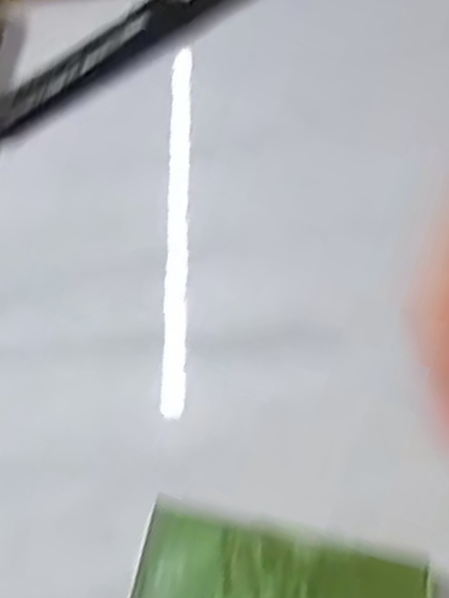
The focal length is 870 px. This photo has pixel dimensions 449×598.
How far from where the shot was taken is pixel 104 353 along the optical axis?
245 mm

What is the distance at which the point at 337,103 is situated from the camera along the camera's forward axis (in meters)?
0.294

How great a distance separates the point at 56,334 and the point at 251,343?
56mm

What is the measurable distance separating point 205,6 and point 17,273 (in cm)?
12.9

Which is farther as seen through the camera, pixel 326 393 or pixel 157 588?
pixel 326 393

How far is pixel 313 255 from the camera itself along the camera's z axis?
0.254 m

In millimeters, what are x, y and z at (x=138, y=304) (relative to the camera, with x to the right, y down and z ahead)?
(-25, 2, 255)

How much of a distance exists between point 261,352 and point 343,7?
156 millimetres

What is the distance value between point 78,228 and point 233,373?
0.075 meters

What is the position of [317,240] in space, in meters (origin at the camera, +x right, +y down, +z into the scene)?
(0.028, -0.017, 0.258)

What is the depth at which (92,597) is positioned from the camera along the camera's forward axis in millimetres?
205

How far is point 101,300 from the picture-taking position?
25.8 centimetres

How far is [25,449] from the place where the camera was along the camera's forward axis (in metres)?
0.228

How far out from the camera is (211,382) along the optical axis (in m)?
0.235

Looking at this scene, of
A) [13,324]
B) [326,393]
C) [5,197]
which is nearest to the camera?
[326,393]

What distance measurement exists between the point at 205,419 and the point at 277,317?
36 mm

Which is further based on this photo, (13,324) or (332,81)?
(332,81)

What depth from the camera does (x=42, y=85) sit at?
0.312 meters

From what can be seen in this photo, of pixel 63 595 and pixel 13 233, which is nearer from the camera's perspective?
pixel 63 595

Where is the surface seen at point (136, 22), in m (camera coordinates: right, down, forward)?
(-0.034, -0.106, 0.326)

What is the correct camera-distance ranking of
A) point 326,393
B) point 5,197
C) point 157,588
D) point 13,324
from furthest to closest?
point 5,197, point 13,324, point 326,393, point 157,588

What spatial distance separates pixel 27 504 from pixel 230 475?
50 millimetres

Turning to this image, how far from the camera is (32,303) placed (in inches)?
10.18
